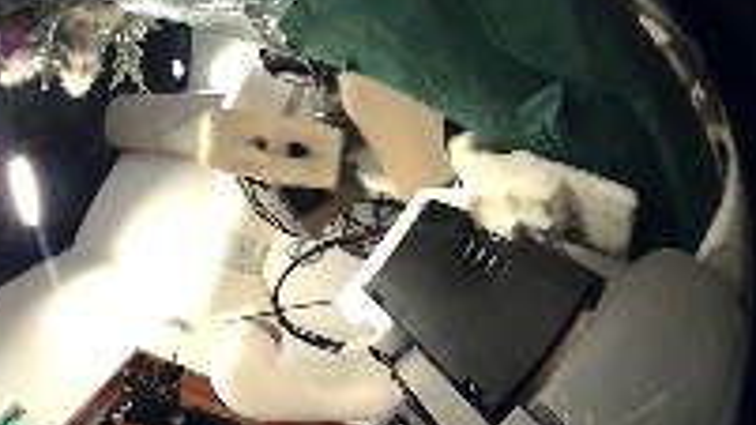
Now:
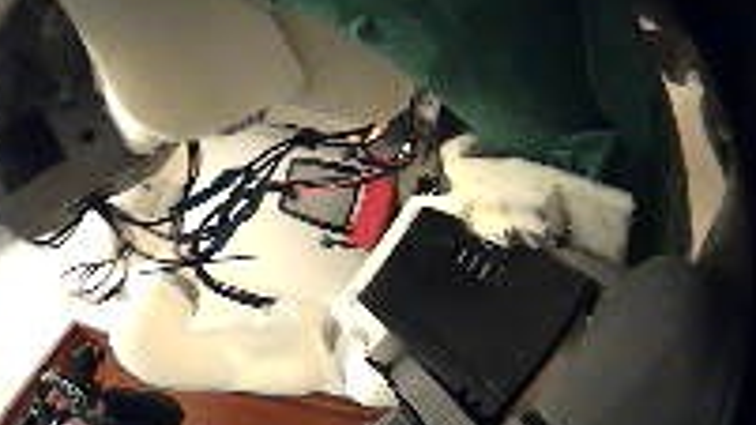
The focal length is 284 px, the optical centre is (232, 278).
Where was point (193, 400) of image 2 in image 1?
out of view
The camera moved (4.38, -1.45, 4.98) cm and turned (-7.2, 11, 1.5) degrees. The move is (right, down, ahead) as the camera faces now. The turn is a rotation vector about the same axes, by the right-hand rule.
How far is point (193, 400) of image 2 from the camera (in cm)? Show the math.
Match in image 1: out of view, so can't triangulate
Depth by eye ≈ 153.1 cm
